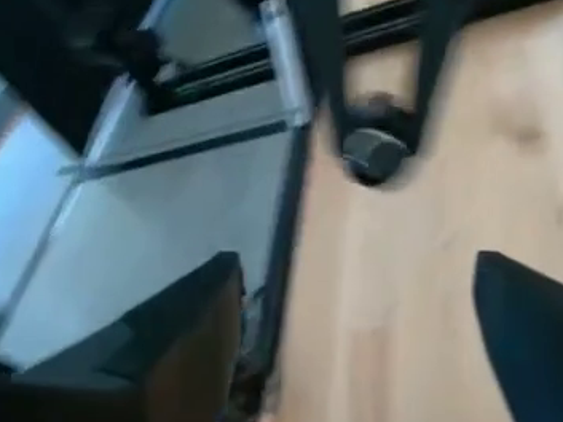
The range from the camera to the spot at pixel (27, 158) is 2956 millimeters.
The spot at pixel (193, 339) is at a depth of 72 millimeters.
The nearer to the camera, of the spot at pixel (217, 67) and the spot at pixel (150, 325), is the spot at pixel (150, 325).
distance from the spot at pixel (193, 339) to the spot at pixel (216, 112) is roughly 677 millimeters
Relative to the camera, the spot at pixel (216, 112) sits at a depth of 726 millimeters.
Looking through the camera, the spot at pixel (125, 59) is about 708 millimeters away.
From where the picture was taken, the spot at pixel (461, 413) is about 340 millimeters away.
